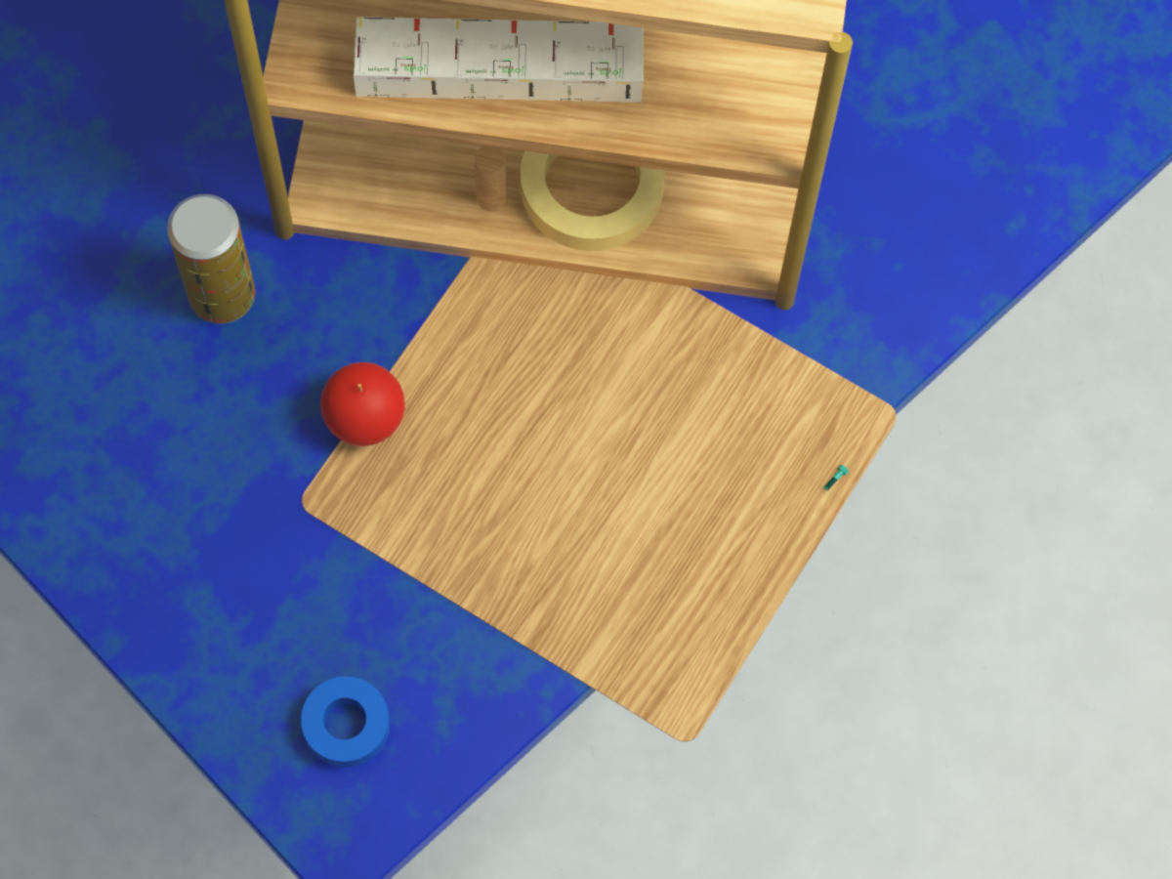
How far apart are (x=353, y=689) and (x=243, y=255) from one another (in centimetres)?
33.9

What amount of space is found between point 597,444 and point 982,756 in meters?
0.810

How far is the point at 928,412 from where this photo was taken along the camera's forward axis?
286.0 cm

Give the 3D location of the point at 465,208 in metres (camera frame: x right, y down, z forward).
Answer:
(-0.096, -0.183, 2.150)

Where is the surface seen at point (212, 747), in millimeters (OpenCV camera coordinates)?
(-278, 229, 2015)

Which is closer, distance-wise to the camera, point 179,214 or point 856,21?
point 179,214

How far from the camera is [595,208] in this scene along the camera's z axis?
7.061ft

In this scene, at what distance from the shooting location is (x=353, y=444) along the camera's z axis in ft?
6.805

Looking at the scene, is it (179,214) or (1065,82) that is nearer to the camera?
(179,214)

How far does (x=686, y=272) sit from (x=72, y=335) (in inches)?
19.08

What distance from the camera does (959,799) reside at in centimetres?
271.9

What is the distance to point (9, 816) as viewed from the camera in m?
2.697

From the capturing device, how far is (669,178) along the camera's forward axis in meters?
2.162

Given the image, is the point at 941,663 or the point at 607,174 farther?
the point at 941,663

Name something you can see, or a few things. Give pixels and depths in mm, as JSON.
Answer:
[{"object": "cylinder", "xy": [490, 178], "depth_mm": 2092}, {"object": "box", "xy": [498, 60], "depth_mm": 1927}]

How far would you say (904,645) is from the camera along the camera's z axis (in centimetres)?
277.3

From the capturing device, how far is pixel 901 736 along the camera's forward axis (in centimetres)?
274.0

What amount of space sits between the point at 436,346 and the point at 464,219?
10.6 cm
